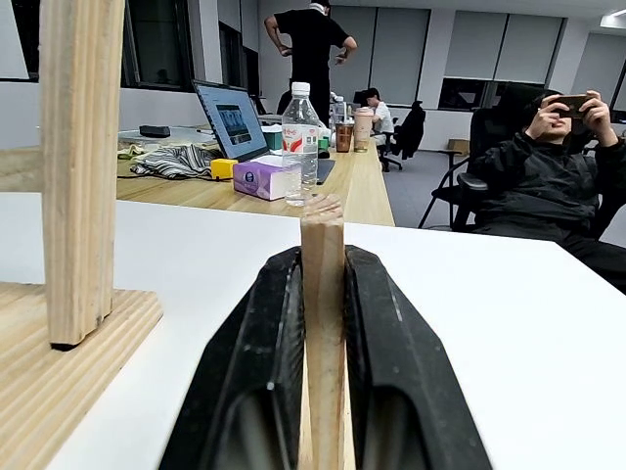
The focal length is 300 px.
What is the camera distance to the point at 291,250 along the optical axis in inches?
3.56

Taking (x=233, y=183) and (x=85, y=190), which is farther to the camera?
(x=233, y=183)

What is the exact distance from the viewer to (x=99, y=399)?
0.603ft

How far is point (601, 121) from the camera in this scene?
898mm

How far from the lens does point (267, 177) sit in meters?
0.615

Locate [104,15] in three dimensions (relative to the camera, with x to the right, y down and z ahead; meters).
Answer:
(-0.108, -0.116, 0.147)

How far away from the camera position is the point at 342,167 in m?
1.011

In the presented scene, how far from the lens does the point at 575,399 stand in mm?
206

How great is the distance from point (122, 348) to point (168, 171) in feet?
2.074

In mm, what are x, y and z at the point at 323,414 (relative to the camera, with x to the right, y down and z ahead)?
(2, 60, 106)

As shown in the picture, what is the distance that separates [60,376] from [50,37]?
18.1cm

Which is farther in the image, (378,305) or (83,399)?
(83,399)

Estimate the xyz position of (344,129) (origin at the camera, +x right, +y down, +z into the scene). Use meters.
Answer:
(0.113, -0.494, 1.269)

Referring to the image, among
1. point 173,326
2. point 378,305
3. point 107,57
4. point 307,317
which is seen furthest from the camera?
point 173,326

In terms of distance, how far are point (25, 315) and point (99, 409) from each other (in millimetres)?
93

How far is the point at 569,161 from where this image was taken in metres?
0.989

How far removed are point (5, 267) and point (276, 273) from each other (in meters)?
0.395

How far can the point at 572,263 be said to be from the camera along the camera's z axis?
397 mm

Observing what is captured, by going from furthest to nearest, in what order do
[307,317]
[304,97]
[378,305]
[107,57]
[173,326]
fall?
[304,97] > [173,326] > [107,57] > [307,317] > [378,305]

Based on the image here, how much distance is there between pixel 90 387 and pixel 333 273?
0.627 feet

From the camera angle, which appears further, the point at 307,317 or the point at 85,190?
the point at 85,190

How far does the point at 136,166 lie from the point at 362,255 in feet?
2.808

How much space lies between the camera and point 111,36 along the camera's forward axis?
153mm
